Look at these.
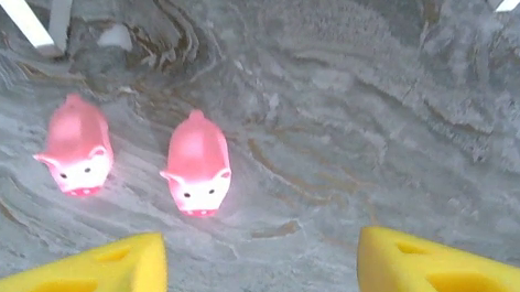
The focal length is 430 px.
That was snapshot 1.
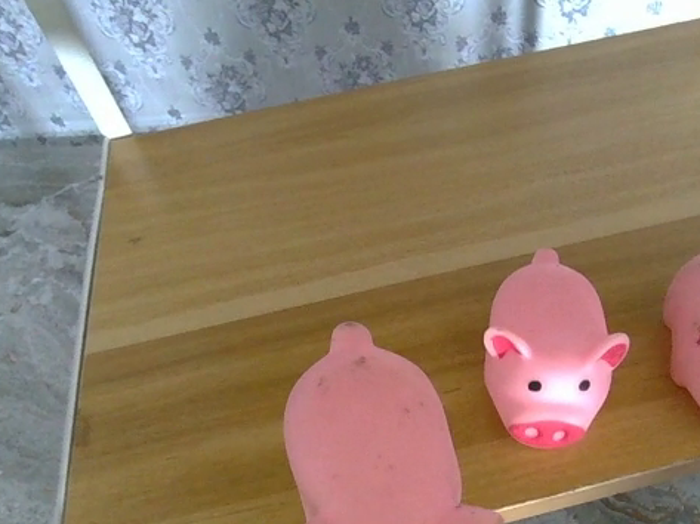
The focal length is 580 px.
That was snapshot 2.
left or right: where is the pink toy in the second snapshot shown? right
